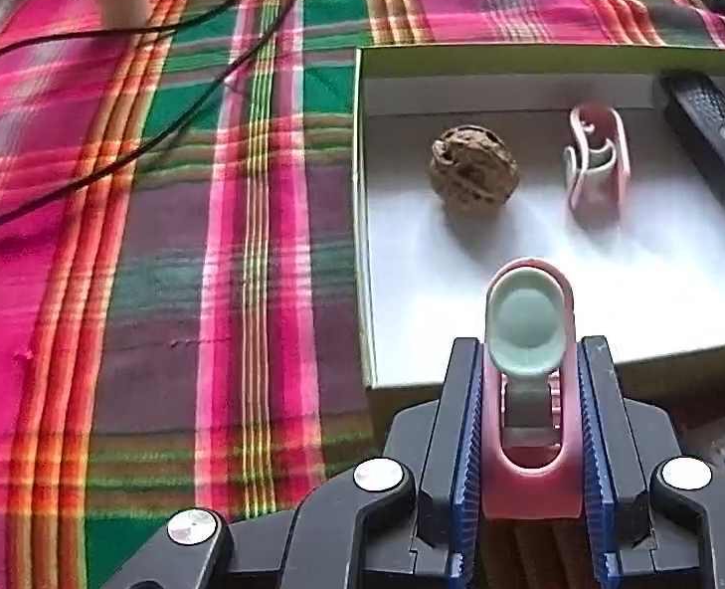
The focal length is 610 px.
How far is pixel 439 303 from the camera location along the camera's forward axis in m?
0.197

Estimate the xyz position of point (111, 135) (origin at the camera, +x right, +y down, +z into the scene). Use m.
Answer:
(-0.119, -0.066, 0.261)

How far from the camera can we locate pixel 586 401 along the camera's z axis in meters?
0.096

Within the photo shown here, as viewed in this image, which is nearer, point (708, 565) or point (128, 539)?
point (708, 565)

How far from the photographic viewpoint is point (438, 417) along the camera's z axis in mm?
98

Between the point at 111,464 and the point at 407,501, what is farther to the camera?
the point at 111,464

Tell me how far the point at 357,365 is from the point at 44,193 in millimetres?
161

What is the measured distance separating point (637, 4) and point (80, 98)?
31.6 centimetres

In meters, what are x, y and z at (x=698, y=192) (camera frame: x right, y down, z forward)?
(0.133, -0.039, 0.215)

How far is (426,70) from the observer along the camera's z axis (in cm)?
23.4

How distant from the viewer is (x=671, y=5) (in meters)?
0.302

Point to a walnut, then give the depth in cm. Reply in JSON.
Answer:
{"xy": [473, 169], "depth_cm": 20.1}

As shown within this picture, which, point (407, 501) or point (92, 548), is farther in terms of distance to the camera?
point (92, 548)

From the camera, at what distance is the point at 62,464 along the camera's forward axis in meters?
0.174

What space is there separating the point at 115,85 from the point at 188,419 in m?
0.189

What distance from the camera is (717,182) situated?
204mm

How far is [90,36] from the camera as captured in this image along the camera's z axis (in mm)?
298
